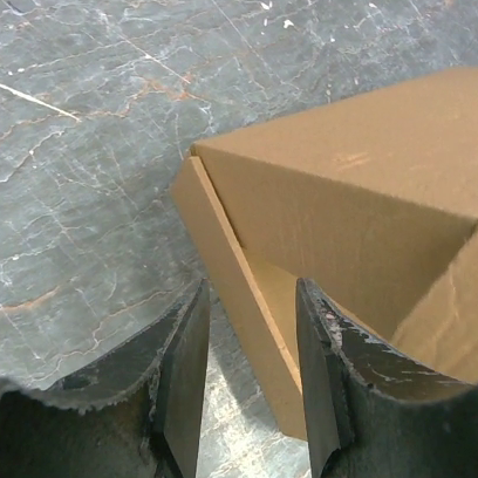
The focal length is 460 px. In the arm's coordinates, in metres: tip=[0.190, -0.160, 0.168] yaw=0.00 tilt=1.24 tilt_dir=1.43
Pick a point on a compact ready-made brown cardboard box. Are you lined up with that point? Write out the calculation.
Compact ready-made brown cardboard box: pixel (449, 202)
Where the gripper would land if lowered straight down: (156, 338)
Gap right in the picture ≈ 0.052 m
Gap up in the picture ≈ 0.023 m
Picture right, in the arm's axes = (cos(yaw), sin(yaw)) = (cos(0.00), sin(0.00)) = (1.000, 0.000)
Picture up, in the arm's axes = (-sin(yaw), cos(yaw)) = (0.000, 1.000)
Move = gap right * picture right + gap up * picture up = 0.052 * (1.000, 0.000) + 0.023 * (0.000, 1.000) = (0.052, 0.023) m
New position = tip + move = (0.190, -0.160) + (0.052, 0.023) = (0.242, -0.137) m
Distance to move = sqrt(0.052^2 + 0.023^2) = 0.057 m
Lined up (within 0.02 m)? 0.057 >= 0.02, so no
